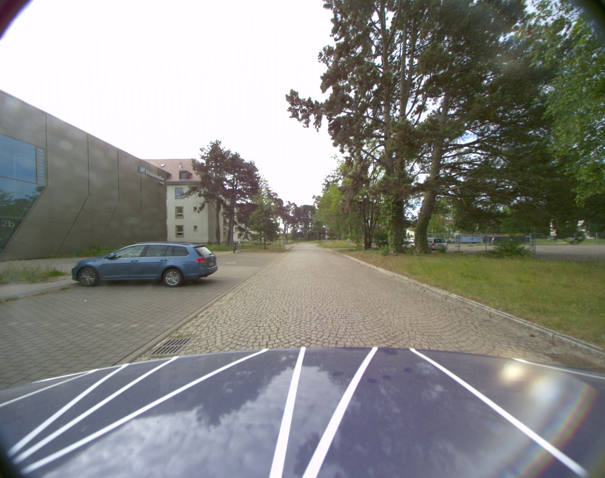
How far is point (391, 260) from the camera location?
41.3ft

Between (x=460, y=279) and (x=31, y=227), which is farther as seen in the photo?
(x=31, y=227)

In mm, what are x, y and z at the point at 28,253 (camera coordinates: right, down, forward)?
(-17268, 775, 13348)

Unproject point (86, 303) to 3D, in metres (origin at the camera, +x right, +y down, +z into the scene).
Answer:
(-5.83, 1.66, 5.71)

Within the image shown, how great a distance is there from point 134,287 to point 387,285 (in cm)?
910

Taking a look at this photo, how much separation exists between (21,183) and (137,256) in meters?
13.8

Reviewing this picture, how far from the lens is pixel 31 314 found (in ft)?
15.9

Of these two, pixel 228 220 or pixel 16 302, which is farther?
pixel 228 220

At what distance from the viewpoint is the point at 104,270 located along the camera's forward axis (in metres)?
6.82

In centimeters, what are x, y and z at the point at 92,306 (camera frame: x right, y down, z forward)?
(-543, 167, 546)

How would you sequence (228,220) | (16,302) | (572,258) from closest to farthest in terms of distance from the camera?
(16,302), (572,258), (228,220)

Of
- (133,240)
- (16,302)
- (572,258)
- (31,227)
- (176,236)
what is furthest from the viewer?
(176,236)

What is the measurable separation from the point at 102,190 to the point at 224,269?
51.1 feet

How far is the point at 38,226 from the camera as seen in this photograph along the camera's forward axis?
1385 cm

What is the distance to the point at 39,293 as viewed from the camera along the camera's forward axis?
6.47 meters

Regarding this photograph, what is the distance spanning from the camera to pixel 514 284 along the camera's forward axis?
230 inches

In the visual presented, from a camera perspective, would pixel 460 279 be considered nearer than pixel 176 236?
Yes

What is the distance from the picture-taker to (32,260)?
13562 millimetres

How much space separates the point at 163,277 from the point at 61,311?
93.1 inches

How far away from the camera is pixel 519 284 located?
5.82 meters

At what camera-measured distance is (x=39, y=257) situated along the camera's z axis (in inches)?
546

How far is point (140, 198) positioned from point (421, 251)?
27124 millimetres

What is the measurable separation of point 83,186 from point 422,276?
24132 mm
